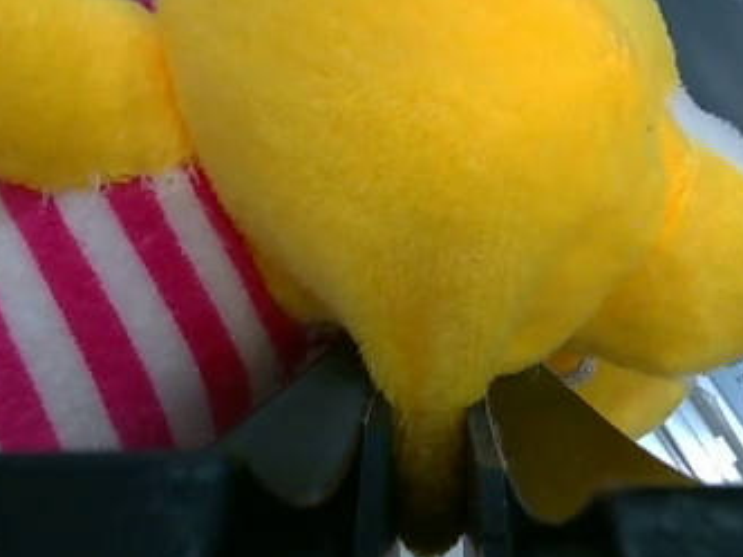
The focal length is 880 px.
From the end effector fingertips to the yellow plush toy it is 67 mm.
